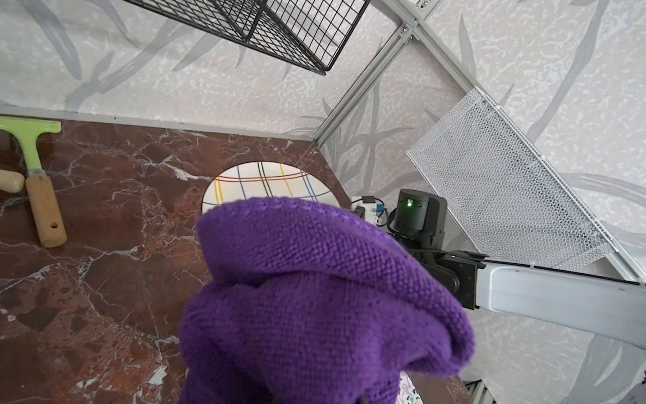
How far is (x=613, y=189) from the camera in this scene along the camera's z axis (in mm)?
564

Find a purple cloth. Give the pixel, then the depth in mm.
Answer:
(309,308), 76 mm

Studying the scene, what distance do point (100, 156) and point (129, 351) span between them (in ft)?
0.878

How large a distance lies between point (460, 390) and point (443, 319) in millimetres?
733

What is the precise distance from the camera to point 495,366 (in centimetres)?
70.7

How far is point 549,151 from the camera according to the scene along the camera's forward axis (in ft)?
2.026

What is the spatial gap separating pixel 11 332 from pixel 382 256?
1.265 ft

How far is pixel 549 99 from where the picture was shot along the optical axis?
0.609m

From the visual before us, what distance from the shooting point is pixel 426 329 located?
0.079 m

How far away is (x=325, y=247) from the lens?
8.4 centimetres

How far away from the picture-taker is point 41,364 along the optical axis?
0.284 m

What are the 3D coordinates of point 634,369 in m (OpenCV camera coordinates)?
(0.570, 0.286, 0.565)

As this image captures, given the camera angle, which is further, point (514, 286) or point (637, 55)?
point (637, 55)

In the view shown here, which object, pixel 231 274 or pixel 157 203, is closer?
pixel 231 274

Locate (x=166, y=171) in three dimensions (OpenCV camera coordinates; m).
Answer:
(-0.260, -0.048, 0.497)

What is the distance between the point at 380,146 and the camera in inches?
32.86

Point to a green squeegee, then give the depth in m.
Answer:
(31, 166), 0.348 m

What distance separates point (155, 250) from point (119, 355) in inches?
5.10

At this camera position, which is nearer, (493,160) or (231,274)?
(231,274)
